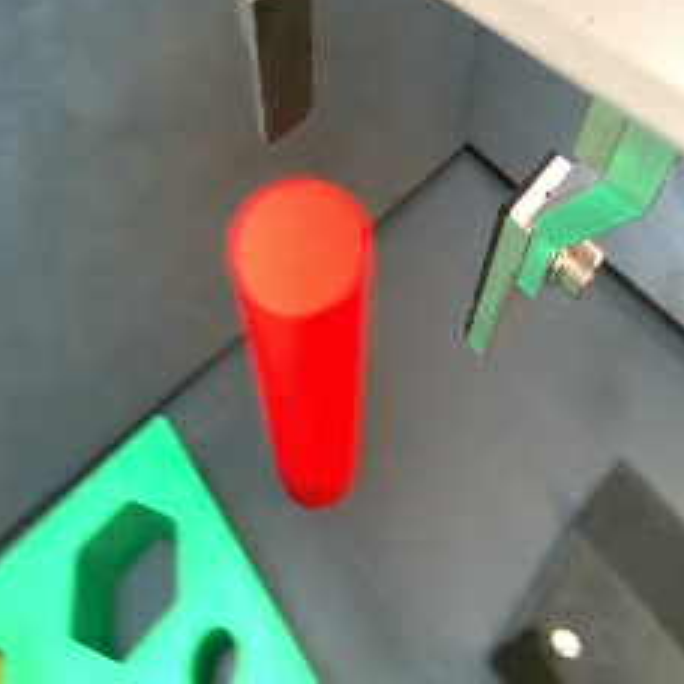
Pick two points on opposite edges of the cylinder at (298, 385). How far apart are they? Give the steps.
Physical size ≈ 14.8 cm
Edge pixels: (298, 178), (298, 502)
Apparent size = 502 - 178 = 324 px
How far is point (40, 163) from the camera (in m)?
0.261
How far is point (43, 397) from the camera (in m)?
0.268
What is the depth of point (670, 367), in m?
0.324
